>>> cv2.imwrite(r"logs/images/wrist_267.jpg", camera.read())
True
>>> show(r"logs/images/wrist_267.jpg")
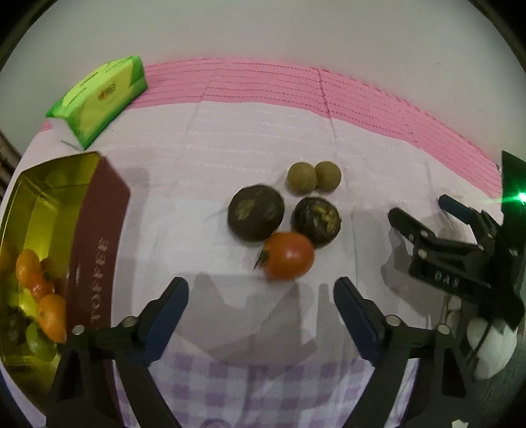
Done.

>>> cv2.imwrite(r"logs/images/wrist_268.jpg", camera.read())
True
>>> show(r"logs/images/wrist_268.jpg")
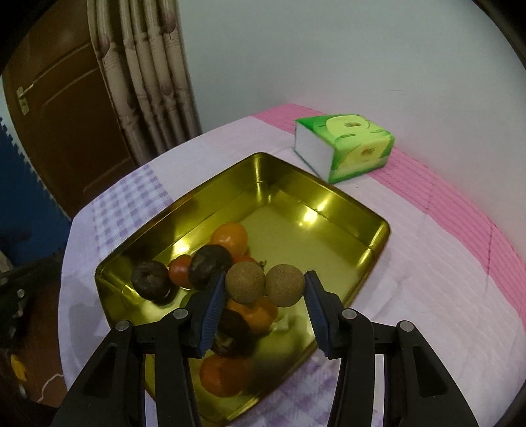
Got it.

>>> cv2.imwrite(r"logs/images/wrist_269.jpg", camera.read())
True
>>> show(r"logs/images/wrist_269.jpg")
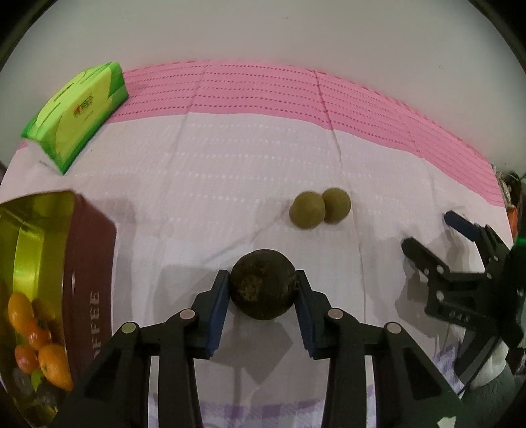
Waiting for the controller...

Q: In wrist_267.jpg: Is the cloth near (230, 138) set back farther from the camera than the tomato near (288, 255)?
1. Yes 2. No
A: 1
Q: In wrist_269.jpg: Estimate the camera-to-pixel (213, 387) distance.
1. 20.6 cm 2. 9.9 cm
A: 2
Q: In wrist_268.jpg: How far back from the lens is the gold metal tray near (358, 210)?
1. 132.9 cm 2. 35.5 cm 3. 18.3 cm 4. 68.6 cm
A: 3
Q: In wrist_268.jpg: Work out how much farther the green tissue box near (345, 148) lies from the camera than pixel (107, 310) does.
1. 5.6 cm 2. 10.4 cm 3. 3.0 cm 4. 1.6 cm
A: 2
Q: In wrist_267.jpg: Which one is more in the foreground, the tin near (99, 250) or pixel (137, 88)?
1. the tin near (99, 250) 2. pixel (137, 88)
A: 1
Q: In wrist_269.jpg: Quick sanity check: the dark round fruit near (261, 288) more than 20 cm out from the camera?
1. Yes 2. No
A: 2
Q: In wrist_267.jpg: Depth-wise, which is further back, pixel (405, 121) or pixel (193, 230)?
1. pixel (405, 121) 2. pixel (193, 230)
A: 1
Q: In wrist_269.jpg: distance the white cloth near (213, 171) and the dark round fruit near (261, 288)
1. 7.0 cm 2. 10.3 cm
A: 2
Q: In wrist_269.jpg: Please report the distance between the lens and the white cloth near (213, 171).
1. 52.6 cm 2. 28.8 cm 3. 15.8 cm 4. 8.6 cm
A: 3
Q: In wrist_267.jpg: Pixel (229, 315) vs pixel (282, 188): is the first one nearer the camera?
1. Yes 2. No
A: 1
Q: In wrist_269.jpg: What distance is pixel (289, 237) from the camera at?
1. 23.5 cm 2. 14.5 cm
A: 2
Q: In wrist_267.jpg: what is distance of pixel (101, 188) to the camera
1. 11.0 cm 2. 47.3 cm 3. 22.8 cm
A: 1
